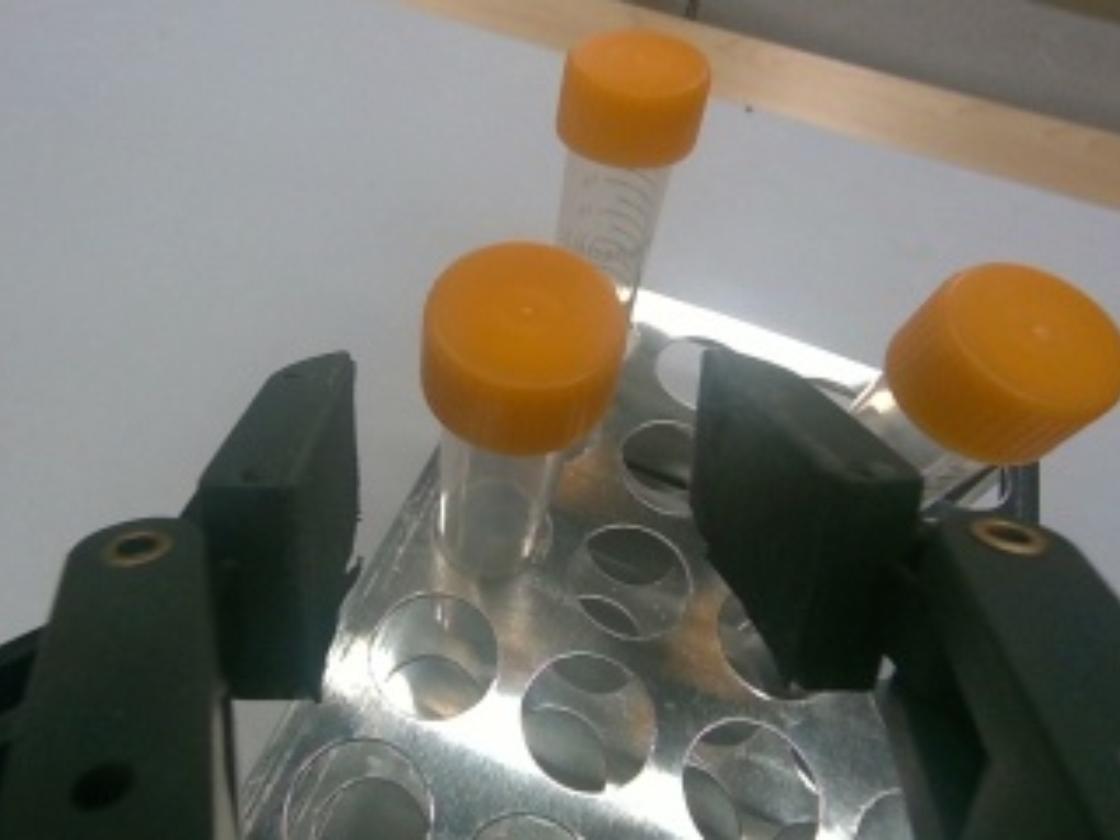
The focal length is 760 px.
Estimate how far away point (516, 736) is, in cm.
10.6
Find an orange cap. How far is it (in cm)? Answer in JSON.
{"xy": [526, 323], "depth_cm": 7.5}
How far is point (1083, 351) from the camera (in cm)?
7.9
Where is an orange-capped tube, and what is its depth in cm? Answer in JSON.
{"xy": [635, 89], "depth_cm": 10.2}
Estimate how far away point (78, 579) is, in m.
0.067
